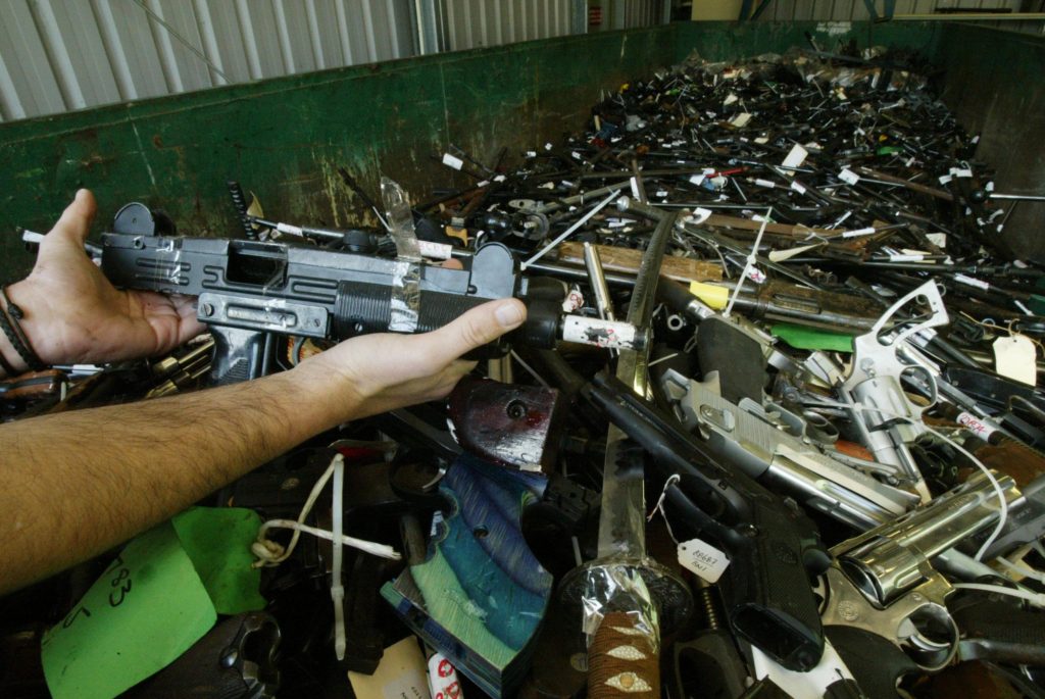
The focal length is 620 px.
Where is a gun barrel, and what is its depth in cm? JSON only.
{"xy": [922, 536], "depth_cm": 44.9}
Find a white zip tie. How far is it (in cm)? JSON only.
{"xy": [748, 263], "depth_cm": 79.6}
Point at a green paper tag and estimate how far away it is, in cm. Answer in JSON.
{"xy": [224, 555], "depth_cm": 41.3}
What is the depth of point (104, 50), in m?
0.860
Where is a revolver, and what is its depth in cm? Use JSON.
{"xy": [886, 386], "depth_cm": 64.7}
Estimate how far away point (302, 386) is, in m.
0.455
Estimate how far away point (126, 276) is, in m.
0.577
